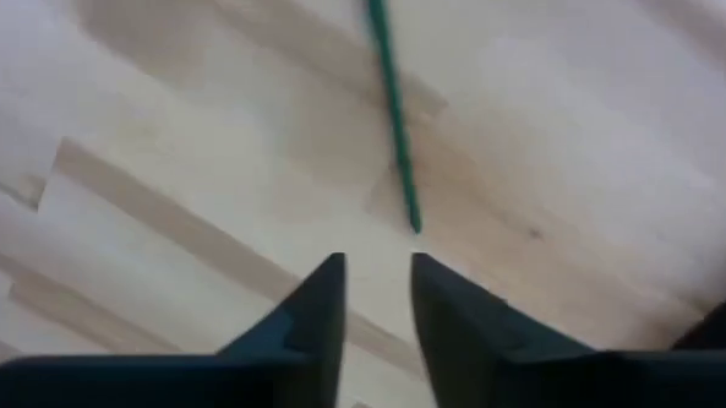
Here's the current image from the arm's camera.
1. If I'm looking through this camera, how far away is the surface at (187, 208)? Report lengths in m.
Roughly 0.181 m.
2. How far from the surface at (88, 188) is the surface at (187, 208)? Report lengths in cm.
Estimated: 4.9 cm.
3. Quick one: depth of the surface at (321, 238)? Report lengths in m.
It's about 0.181 m away.
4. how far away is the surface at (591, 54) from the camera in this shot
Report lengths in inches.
Roughly 5.9 in from the viewpoint.
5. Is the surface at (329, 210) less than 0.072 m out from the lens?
no
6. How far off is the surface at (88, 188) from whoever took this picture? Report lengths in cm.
18.2 cm, roughly.
